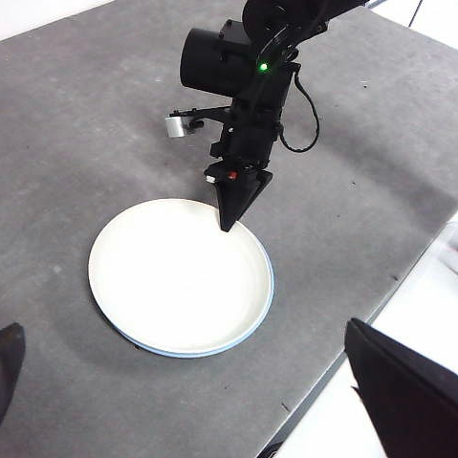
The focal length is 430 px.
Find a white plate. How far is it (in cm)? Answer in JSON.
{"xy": [183, 286], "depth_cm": 48.7}
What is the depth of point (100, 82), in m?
0.742
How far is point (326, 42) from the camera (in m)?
0.873
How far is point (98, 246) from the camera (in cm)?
50.4
